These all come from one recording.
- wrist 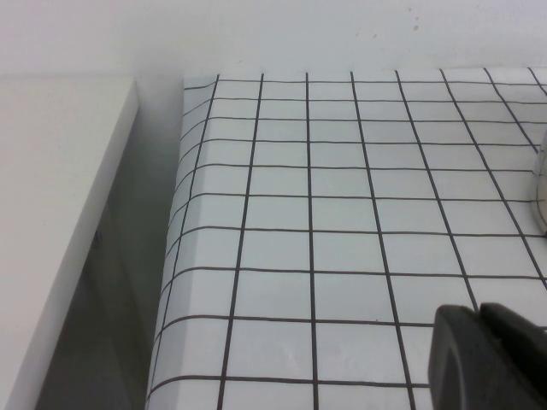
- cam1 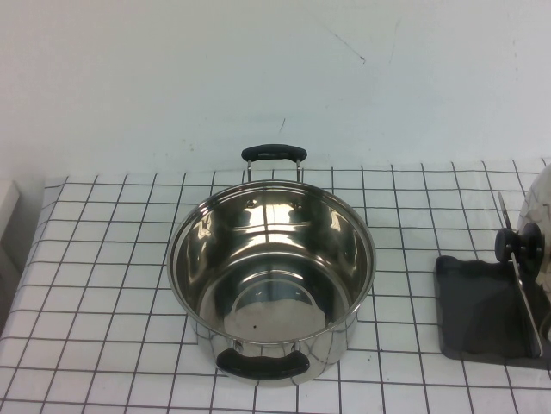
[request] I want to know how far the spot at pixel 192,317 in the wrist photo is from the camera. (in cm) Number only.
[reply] 30.1
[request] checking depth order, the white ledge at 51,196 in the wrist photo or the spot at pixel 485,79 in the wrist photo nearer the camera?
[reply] white ledge at 51,196 in the wrist photo
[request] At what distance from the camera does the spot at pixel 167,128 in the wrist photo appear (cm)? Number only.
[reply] 58.0
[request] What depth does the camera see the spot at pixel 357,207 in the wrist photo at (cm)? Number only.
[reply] 37.6
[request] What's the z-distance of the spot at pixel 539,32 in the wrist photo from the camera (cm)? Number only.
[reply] 53.7
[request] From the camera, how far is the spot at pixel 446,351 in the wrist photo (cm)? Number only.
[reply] 10.0
